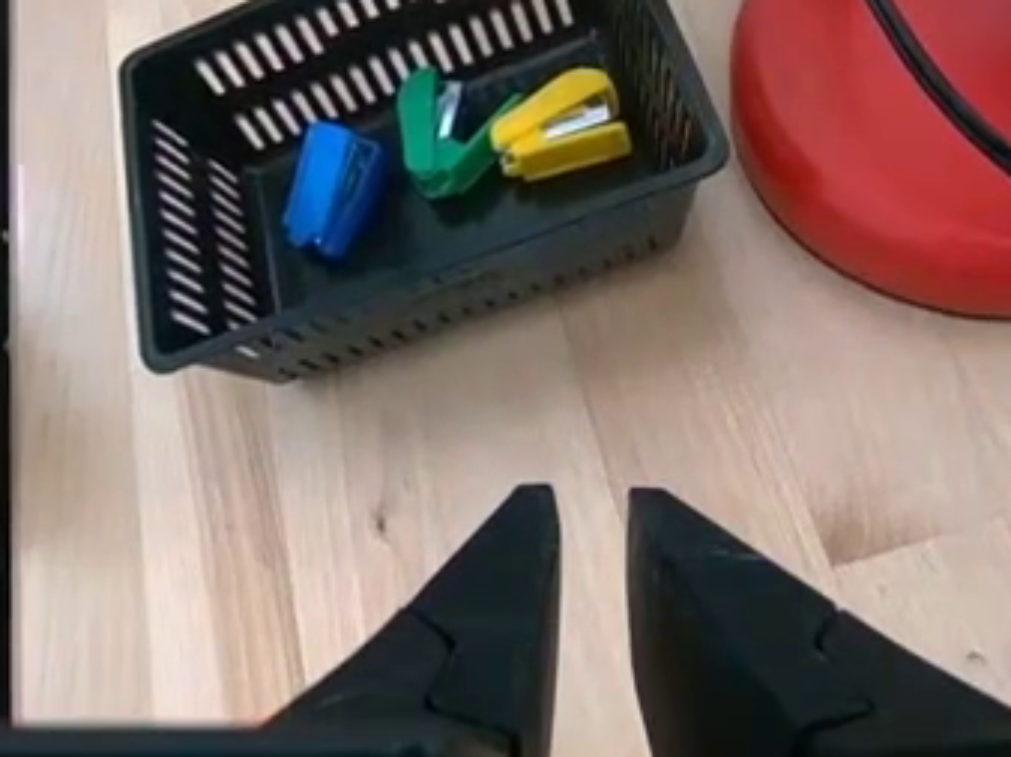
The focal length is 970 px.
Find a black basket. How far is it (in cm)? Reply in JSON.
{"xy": [201, 279], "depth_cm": 27.2}
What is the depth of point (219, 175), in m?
0.306
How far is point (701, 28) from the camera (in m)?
0.306
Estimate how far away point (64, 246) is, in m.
0.348
